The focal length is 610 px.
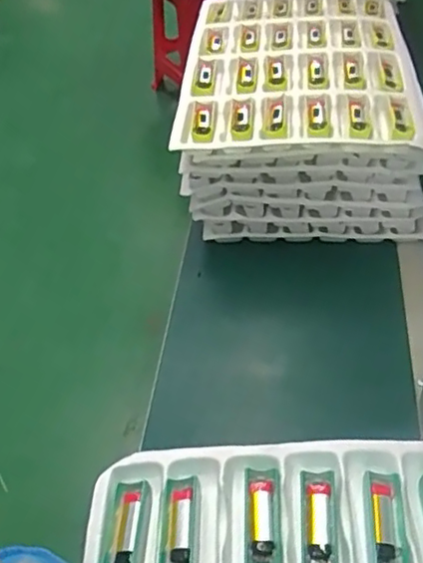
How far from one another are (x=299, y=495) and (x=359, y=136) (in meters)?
0.446

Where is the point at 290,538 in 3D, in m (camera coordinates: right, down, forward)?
(0.063, 0.202, 0.469)

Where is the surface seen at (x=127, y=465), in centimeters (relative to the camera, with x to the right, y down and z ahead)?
(-7.2, 15.9, 52.8)

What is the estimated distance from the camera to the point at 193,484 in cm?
50.8

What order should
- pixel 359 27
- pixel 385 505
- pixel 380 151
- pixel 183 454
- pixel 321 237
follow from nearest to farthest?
1. pixel 385 505
2. pixel 183 454
3. pixel 380 151
4. pixel 321 237
5. pixel 359 27

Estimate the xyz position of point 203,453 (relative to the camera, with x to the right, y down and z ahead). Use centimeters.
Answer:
(-0.7, 14.8, 52.1)

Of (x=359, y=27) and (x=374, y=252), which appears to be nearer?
(x=374, y=252)

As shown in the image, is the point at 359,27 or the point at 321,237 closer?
the point at 321,237

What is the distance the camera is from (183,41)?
8.056 feet

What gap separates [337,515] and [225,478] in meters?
0.097

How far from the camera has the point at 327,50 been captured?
34.83 inches

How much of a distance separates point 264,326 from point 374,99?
0.340m

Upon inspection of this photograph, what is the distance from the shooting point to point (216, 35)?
971 mm

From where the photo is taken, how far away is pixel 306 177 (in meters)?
0.797

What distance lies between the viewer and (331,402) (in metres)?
0.703

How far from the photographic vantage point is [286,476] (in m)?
0.498

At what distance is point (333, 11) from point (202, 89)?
0.321 m

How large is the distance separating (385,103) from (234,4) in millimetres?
409

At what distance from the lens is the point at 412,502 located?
48.9 cm

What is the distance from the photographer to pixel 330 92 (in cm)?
81.7

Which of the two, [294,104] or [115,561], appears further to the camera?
[294,104]

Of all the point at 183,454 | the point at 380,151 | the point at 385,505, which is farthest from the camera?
the point at 380,151

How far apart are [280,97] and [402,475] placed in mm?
526
